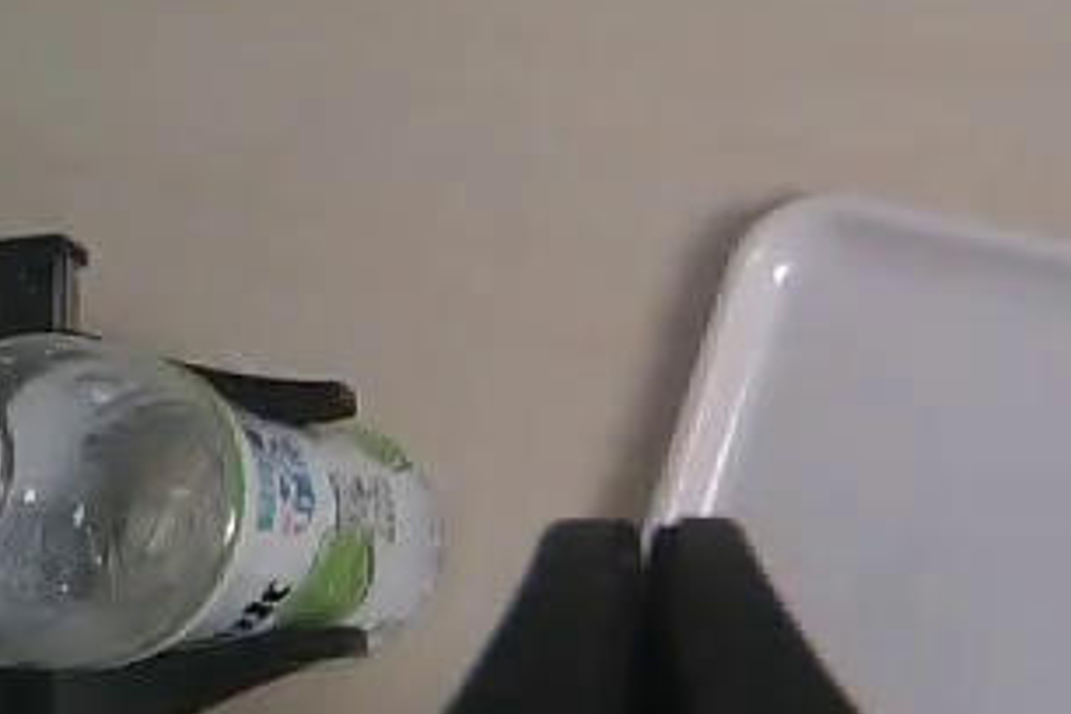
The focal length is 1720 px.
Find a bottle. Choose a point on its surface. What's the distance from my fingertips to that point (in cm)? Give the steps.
Where the fingertips would meet: pixel (650, 655), depth: about 12.0 cm
Bottle: pixel (54, 498), depth: about 31.9 cm
Forward = object depth - fingertip depth = 31.9 - 12.0 = 19.9 cm
Right of the fingertips: about -10.7 cm
Down from the fingertips: about 2.7 cm
Distance = sqrt(forward^2 + right^2 + down^2) = sqrt(19.9^2 + (-10.7)^2 + 2.7^2) = 22.8 cm
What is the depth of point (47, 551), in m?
0.318
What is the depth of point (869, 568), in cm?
47.8
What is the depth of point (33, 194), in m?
0.602
